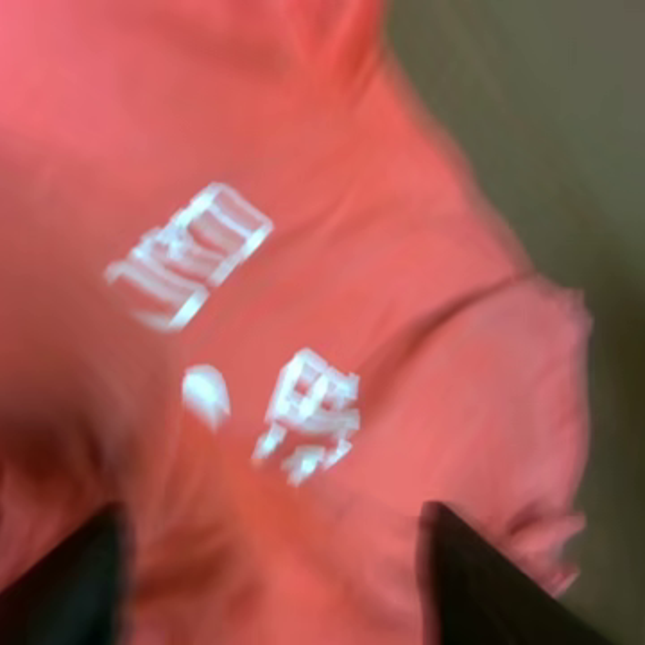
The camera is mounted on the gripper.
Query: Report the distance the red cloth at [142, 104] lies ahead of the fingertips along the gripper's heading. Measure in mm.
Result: 173 millimetres
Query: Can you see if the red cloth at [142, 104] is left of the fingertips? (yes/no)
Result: yes
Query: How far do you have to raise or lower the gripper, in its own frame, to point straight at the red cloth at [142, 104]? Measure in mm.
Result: 49 millimetres up
